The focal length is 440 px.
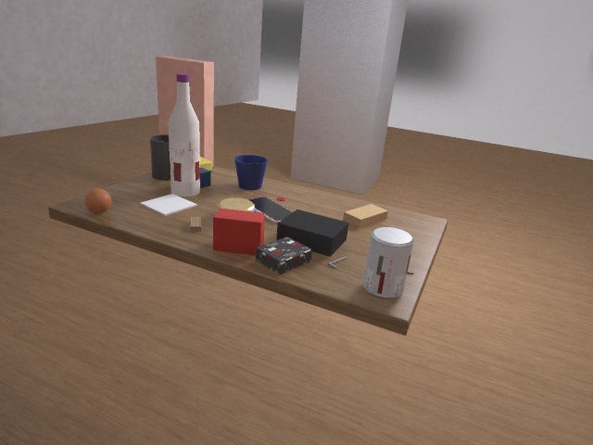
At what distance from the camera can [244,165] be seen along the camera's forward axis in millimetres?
1191

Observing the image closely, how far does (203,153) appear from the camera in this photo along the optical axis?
95.85 inches

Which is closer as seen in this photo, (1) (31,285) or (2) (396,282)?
(2) (396,282)

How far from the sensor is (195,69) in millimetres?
2275

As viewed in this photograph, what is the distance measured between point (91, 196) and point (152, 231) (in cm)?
16.7

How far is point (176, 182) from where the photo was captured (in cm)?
113.5

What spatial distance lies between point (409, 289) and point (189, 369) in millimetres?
883

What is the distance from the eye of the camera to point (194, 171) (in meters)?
1.134

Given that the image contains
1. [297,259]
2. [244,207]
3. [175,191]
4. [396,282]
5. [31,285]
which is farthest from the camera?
[31,285]

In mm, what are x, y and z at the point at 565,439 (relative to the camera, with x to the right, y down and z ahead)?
(781, 630, 1276)

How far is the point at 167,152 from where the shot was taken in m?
1.218

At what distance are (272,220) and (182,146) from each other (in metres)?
0.298

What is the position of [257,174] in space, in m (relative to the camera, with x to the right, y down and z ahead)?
(-0.108, -0.131, 1.210)

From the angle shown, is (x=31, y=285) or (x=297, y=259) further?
(x=31, y=285)

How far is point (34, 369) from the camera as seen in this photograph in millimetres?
1359

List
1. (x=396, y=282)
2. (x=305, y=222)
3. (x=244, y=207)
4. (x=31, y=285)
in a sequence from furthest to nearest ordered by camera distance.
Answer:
(x=31, y=285) → (x=244, y=207) → (x=305, y=222) → (x=396, y=282)

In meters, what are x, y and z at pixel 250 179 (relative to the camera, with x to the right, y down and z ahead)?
(-0.126, -0.119, 1.212)

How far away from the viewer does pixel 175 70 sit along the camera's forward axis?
7.639 feet

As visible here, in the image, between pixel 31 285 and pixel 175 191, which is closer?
pixel 175 191

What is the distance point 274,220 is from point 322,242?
0.576 feet

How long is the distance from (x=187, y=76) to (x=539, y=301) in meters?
1.767

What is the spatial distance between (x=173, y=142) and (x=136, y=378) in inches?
29.68

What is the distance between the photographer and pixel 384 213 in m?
1.104
